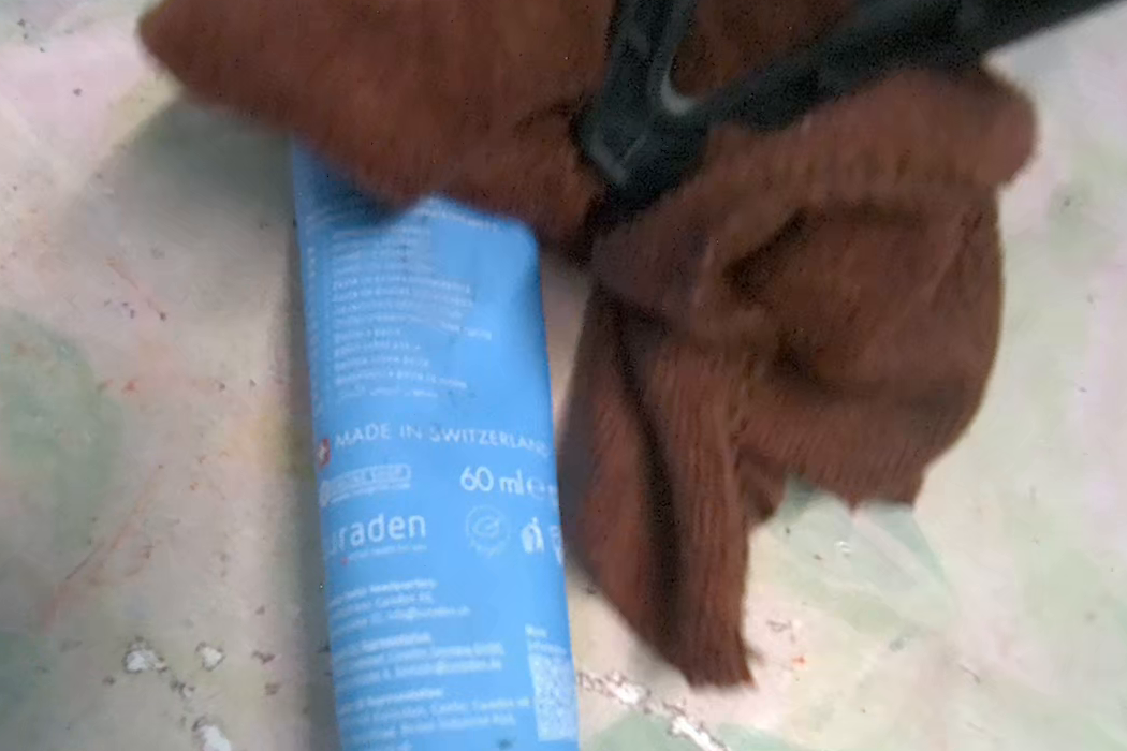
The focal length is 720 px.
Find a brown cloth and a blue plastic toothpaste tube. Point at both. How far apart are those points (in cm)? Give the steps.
Brown cloth: pixel (388, 6), depth ≈ 8.8 cm
Blue plastic toothpaste tube: pixel (424, 284), depth ≈ 9.5 cm
Gap in the image plane ≈ 3.1 cm
Depth gap = 9.5 - 8.8 = 0.7 cm
Distance = sqrt(gap in the image plane^2 + depth gap^2) = sqrt(3.1^2 + 0.7^2) = 3.2 cm
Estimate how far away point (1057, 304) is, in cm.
13.3
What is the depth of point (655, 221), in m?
0.098
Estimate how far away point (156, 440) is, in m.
0.112
